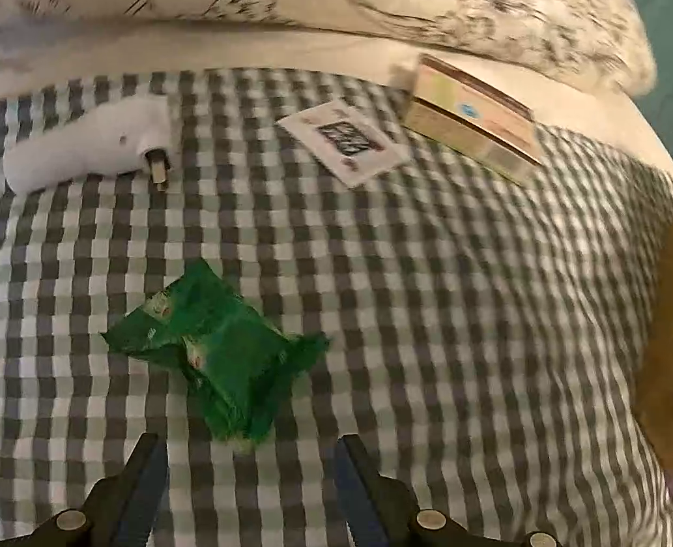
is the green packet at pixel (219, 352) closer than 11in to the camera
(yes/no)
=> yes
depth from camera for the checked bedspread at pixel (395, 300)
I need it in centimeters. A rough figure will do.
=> approximately 20cm
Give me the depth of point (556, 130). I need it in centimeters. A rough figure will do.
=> approximately 32cm
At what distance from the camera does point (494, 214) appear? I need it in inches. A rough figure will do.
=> approximately 10in
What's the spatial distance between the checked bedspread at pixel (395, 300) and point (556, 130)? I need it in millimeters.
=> approximately 269mm
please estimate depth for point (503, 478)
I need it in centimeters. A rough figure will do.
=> approximately 17cm
